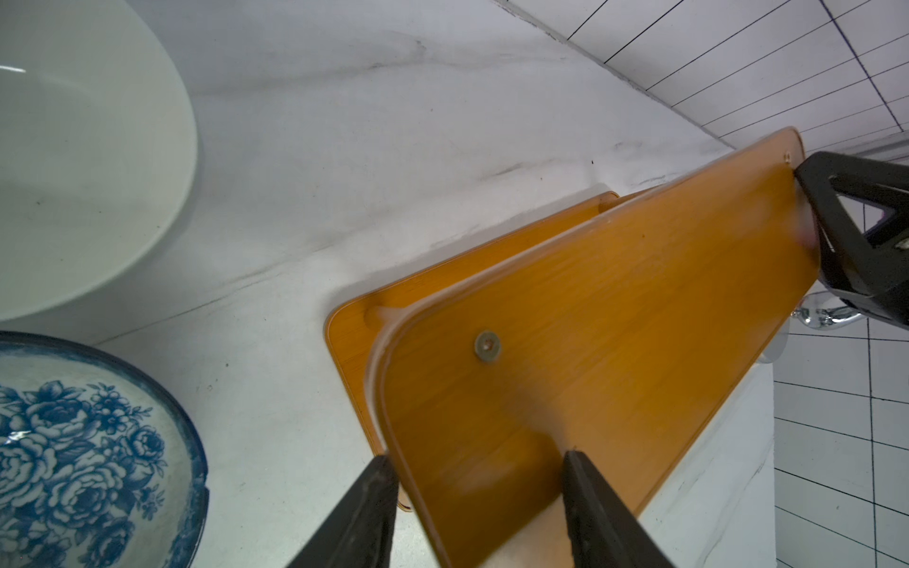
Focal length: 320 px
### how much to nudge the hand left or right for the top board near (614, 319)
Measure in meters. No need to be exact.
0.05 to the right

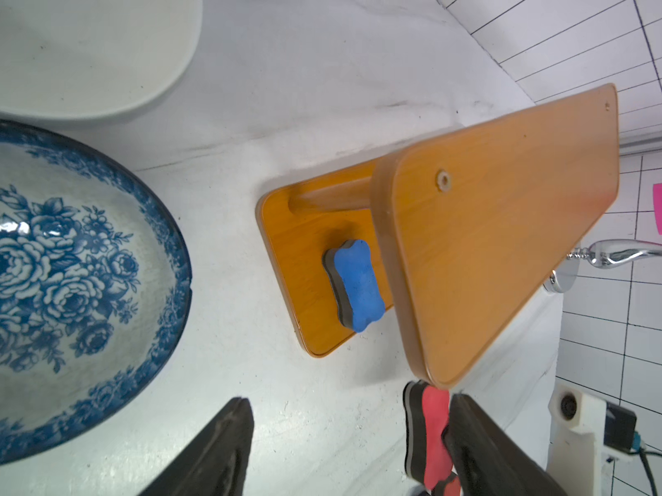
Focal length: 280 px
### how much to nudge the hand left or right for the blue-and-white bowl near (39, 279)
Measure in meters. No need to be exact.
0.15 to the left

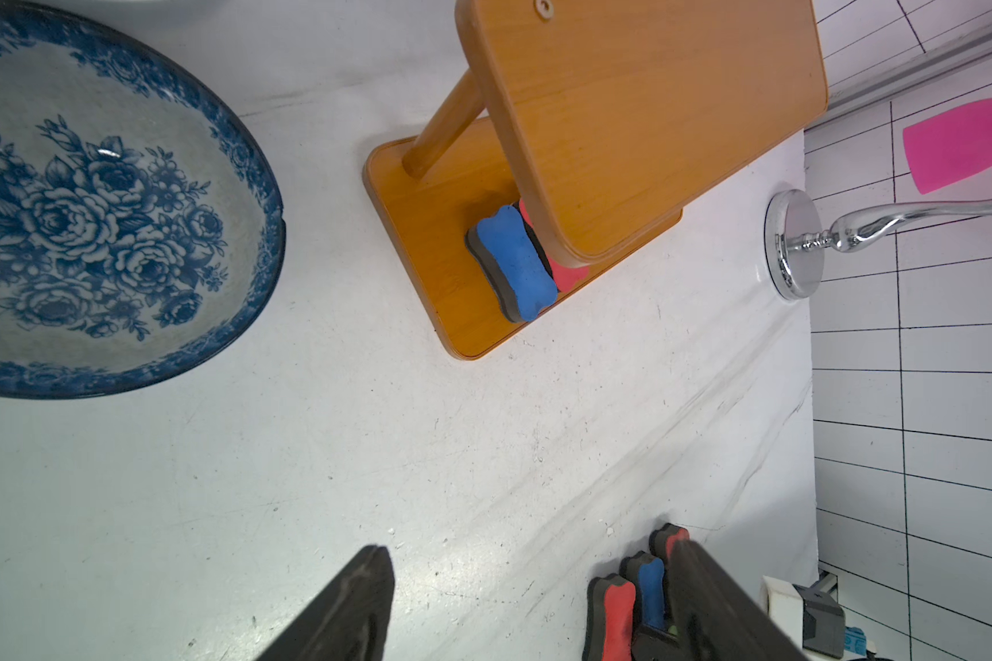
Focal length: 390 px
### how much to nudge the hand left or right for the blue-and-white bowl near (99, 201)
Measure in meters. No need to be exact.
0.18 to the left

